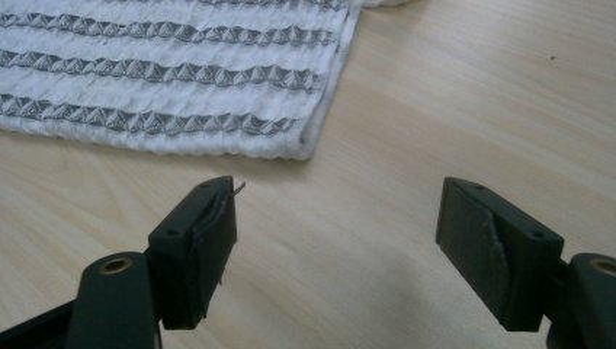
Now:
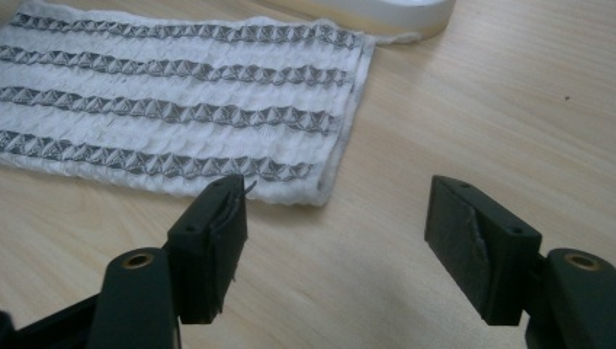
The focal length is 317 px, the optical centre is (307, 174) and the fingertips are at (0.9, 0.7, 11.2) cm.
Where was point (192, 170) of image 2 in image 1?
[175, 128]
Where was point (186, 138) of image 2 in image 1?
[169, 97]
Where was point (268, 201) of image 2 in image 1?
[249, 155]
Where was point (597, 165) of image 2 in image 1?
[580, 122]
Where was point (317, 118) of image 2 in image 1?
[301, 77]
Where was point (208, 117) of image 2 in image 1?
[191, 76]
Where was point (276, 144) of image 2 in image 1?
[260, 101]
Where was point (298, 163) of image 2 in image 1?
[281, 118]
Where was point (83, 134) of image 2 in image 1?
[63, 94]
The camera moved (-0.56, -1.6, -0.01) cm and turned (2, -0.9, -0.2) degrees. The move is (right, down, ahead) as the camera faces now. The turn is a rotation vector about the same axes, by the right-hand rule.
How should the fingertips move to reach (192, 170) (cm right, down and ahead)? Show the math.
In image 1: (175, 128)
Lens distortion: small
Without the rotation = (175, 128) rotated by (-2, 0.9, 0.2) degrees = (182, 139)
Shift in y = 139 - 170 = -31 px
Pixels from centre = 139 - 174 = -35 px
Depth = (focal length * move down - pixels from centre * move ahead) / shift = (317 * (-1.6) - (-35) * (-0.01)) / (-31) = (-507.2 - 0.35) / (-31) = -507.55 / (-31) = 16.4 cm
Right of the camera = (x - centre x) * depth / focal length = (192 - 307) * 16.4 / 317 = -5.9 cm
Down from the camera = (y - centre y) * depth / focal length = (170 - 174) * 16.4 / 317 = -0.2 cm
Offset = (right, down, depth) - fingertips = (-5.9, -0.2, 16.4) - (0.9, 0.7, 11.2) = (-6.8, -0.9, 5.2) cm
Would closing now pinch that exact spot? no
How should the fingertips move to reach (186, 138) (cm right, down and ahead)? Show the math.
In image 1: (169, 97)
Lens distortion: small
Without the rotation = (169, 97) rotated by (-2, 0.9, 0.2) degrees = (176, 109)
Shift in y = 109 - 138 = -29 px
Pixels from centre = 109 - 174 = -65 px
Depth = (focal length * move down - pixels from centre * move ahead) / shift = (317 * (-1.6) - (-65) * (-0.01)) / (-29) = (-507.2 - 0.65) / (-29) = -507.85 / (-29) = 17.5 cm
Right of the camera = (x - centre x) * depth / focal length = (186 - 307) * 17.5 / 317 = -6.7 cm
Down from the camera = (y - centre y) * depth / focal length = (138 - 174) * 17.5 / 317 = -2.0 cm
Offset = (right, down, depth) - fingertips = (-6.7, -2.0, 17.5) - (0.9, 0.7, 11.2) = (-7.6, -2.7, 6.3) cm
Would closing now pinch that exact spot? no
